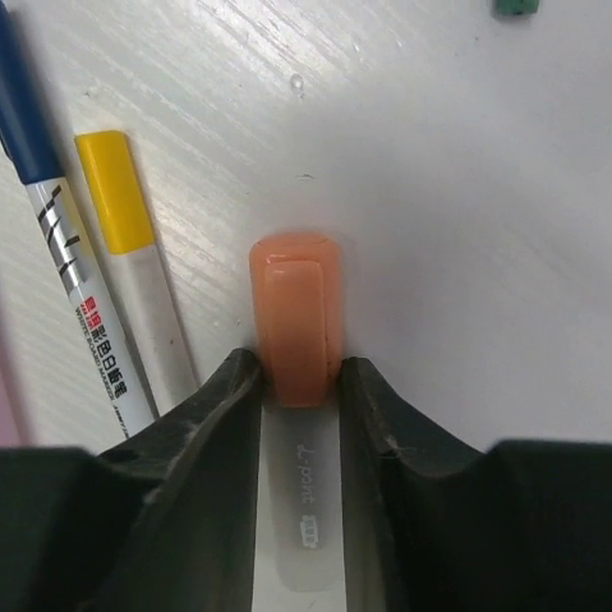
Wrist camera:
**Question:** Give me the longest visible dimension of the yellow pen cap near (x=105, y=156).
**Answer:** 0.030m

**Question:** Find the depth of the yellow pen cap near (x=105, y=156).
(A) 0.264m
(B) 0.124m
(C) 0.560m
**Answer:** B

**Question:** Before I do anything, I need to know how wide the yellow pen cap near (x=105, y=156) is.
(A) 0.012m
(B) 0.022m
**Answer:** A

